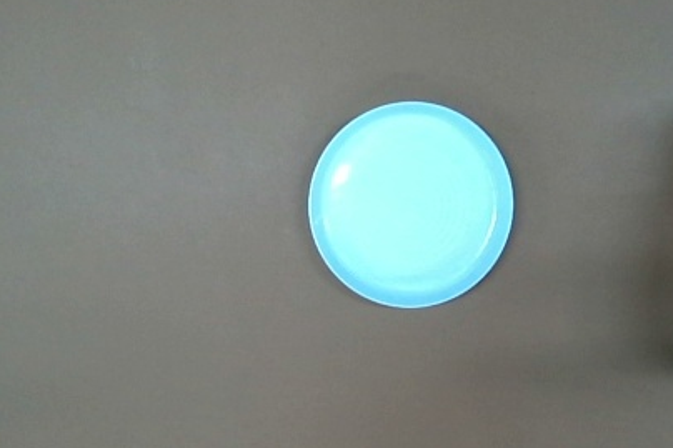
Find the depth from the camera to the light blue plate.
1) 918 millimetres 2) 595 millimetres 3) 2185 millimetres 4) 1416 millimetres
2
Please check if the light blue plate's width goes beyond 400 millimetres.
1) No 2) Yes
1
